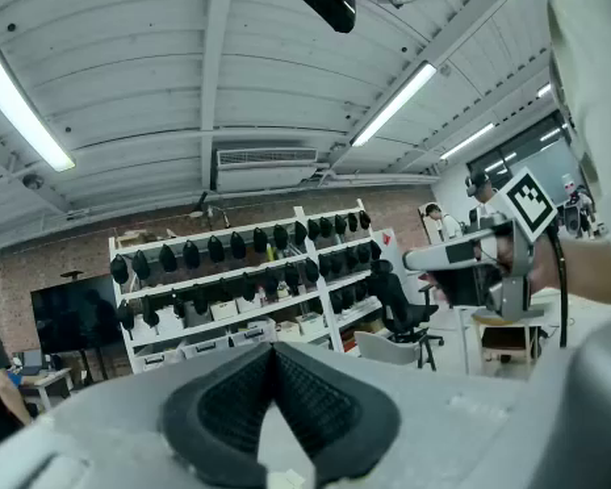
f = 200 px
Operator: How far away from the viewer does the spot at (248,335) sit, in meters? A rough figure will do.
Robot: about 1.58 meters
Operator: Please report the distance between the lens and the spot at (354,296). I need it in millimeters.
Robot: about 2219 millimeters
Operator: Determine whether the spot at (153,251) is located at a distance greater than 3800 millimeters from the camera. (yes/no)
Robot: no
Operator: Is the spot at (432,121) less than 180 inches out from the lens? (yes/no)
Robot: yes
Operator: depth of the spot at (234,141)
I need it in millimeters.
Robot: about 1961 millimeters
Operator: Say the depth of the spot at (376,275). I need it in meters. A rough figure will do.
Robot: about 2.13 meters
